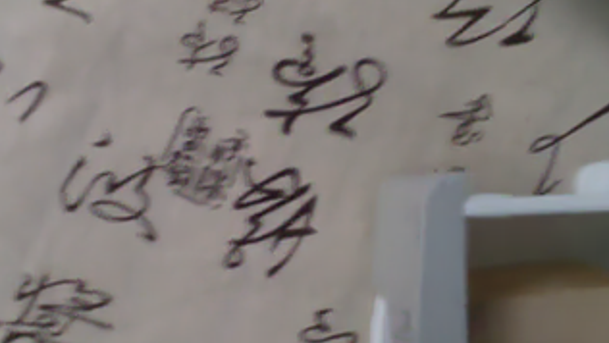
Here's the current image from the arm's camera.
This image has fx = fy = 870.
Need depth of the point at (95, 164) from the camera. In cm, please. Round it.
Around 30 cm.

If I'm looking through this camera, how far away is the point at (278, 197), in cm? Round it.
Around 31 cm.

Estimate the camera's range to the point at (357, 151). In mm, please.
Around 308 mm.

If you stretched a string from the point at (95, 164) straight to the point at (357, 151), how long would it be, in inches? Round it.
Around 4 in.

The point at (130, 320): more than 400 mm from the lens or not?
No.

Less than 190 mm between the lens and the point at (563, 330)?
No.

